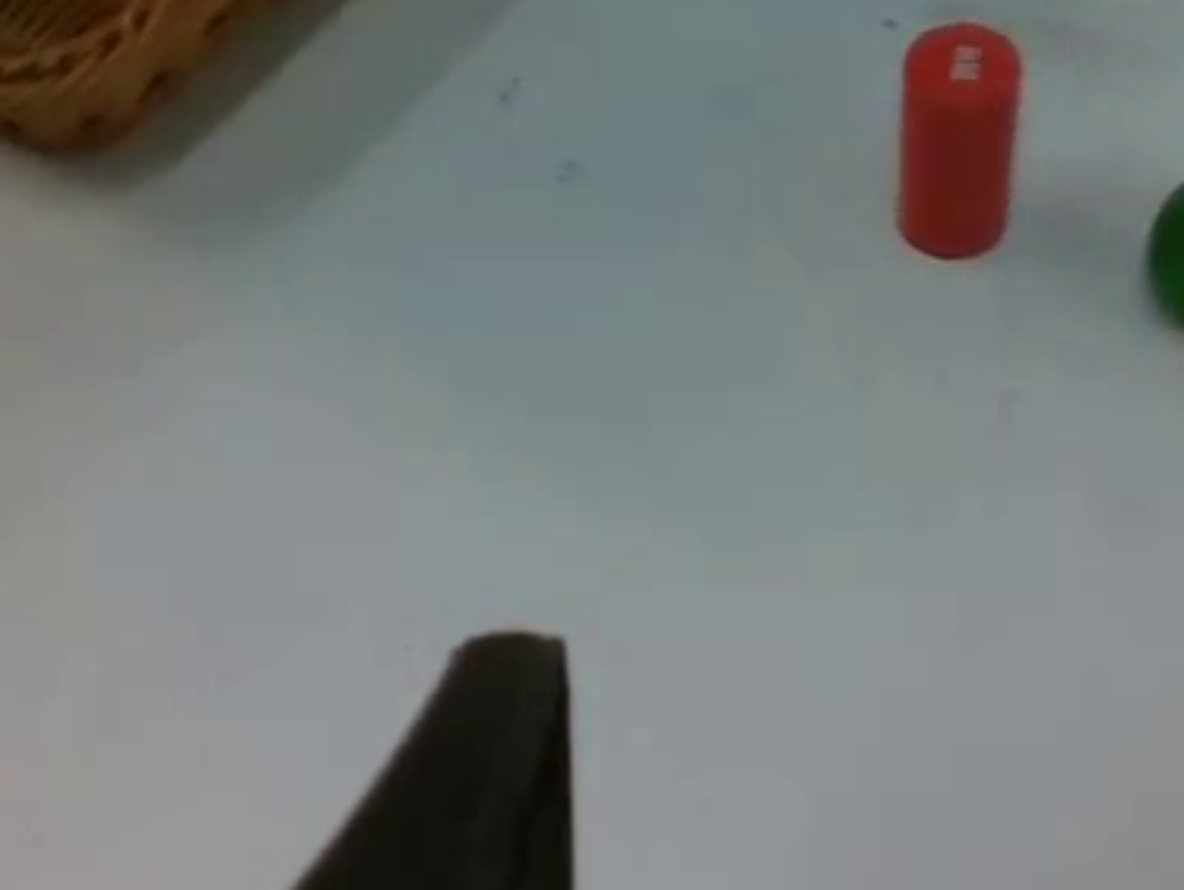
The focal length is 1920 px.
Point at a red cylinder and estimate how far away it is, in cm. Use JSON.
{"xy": [963, 74], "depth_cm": 46.2}
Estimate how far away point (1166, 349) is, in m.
0.477
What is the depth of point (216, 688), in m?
0.431
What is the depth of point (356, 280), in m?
0.507
